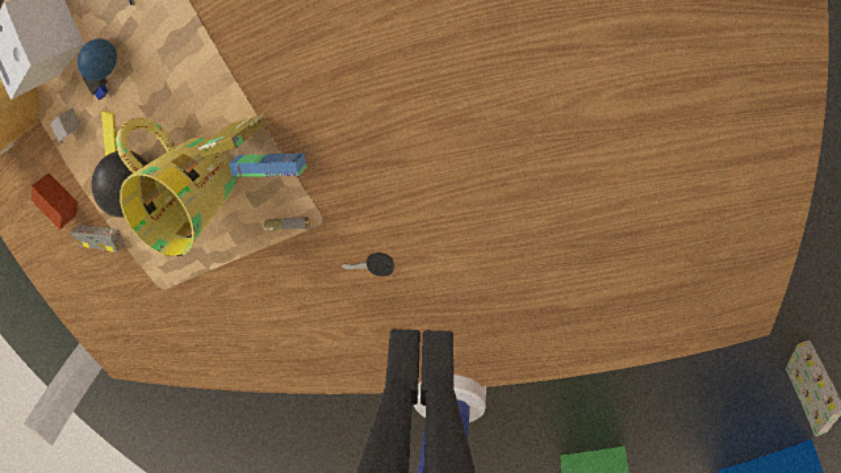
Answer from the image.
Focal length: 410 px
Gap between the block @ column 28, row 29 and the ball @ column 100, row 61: 2.4 cm
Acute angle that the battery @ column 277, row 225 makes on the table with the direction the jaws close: 9°
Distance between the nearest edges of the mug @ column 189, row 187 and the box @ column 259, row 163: 0.8 cm
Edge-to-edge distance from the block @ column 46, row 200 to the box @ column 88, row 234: 1.3 cm
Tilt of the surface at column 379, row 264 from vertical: 90°
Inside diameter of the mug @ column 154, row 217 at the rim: 7.6 cm
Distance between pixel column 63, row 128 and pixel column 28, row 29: 12.2 cm
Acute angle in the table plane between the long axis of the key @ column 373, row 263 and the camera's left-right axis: 9°
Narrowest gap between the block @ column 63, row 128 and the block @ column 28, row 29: 4.1 cm
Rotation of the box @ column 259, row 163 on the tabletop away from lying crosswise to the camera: 2°
